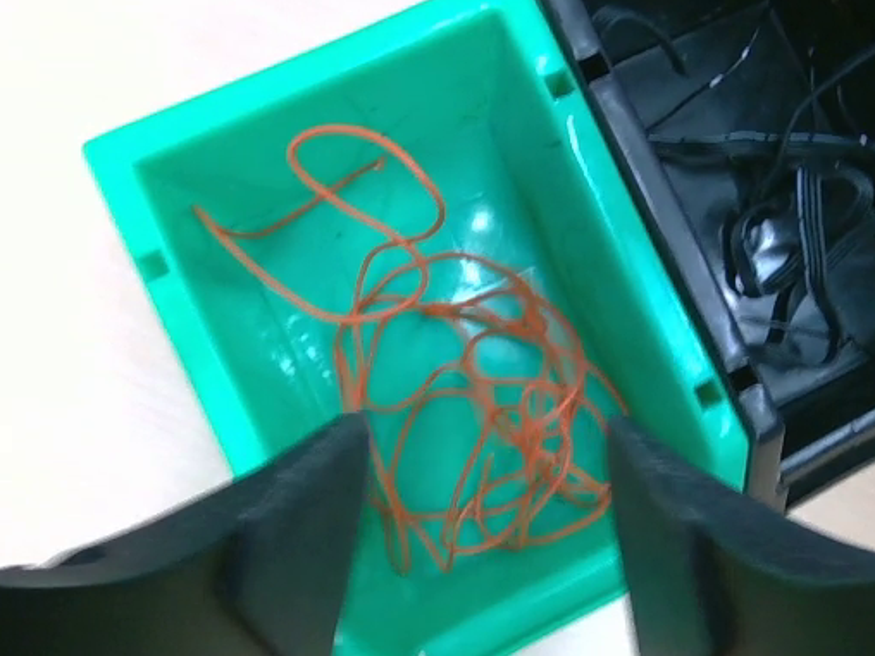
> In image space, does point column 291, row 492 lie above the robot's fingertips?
no
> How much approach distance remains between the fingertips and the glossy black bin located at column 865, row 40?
13.3 cm
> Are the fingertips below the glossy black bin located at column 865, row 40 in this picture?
yes
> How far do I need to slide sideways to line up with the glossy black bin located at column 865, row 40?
right by 12.1 cm
